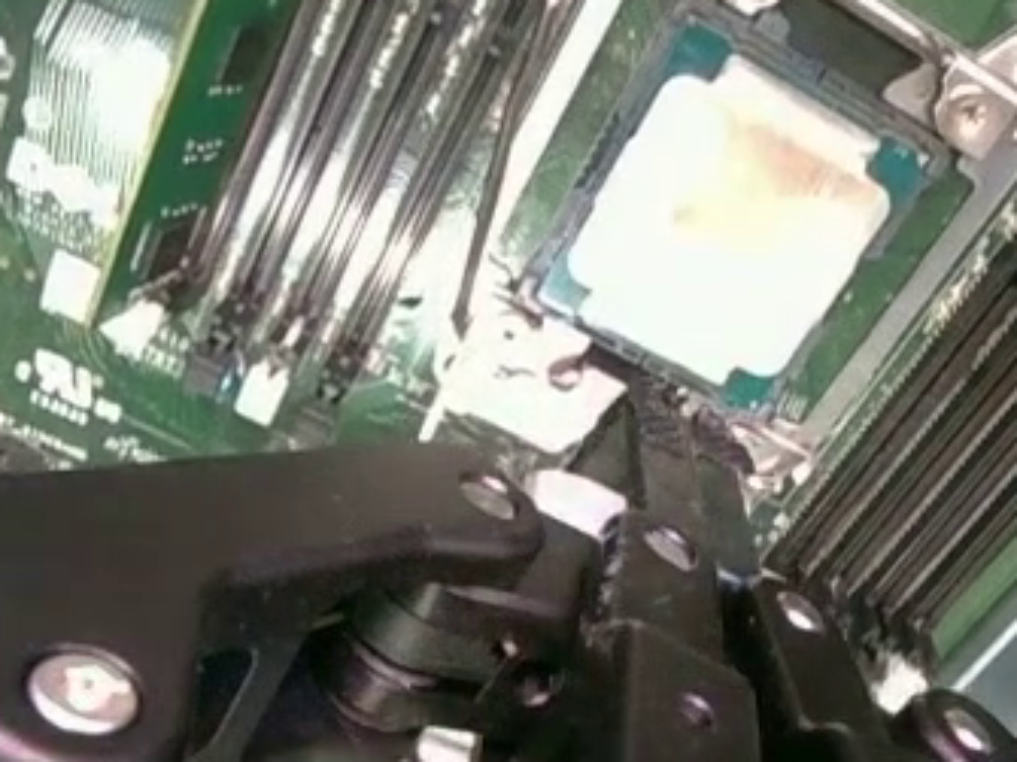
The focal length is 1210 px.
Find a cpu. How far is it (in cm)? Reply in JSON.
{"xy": [760, 198], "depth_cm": 19.4}
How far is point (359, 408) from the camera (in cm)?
22.9
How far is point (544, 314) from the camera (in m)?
0.21
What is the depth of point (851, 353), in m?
0.22
